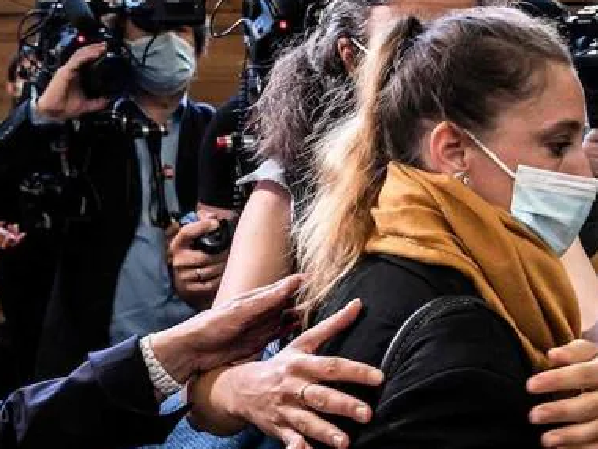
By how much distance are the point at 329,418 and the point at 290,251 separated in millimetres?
425

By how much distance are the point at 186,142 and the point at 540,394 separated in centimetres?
184

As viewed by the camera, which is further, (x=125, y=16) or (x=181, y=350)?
(x=125, y=16)

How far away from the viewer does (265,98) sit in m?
1.60

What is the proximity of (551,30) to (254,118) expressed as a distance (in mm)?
508

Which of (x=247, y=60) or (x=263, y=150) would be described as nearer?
(x=263, y=150)

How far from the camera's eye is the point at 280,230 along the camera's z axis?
1.48 m

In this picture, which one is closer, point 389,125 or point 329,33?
point 389,125

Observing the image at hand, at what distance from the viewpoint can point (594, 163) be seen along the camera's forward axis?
207 centimetres

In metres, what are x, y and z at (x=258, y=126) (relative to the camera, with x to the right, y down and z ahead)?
(-0.05, -0.13, 1.66)

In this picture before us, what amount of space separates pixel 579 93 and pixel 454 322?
1.15 feet

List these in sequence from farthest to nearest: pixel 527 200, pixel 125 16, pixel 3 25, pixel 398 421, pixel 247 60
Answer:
pixel 3 25 > pixel 125 16 > pixel 247 60 > pixel 527 200 > pixel 398 421

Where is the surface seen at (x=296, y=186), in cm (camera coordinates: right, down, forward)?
(0, -5, 148)

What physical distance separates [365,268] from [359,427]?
0.18m

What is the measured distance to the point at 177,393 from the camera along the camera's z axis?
139 cm

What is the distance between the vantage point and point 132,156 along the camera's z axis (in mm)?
2747

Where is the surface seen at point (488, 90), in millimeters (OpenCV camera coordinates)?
(195, -137, 1222)

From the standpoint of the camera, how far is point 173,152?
2817 millimetres

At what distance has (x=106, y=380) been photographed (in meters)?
1.36

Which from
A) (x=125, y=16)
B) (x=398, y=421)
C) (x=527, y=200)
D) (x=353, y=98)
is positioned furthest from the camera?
(x=125, y=16)

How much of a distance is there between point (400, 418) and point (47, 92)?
1.73 metres

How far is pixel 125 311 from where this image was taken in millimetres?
2628

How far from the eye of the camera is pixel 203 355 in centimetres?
138
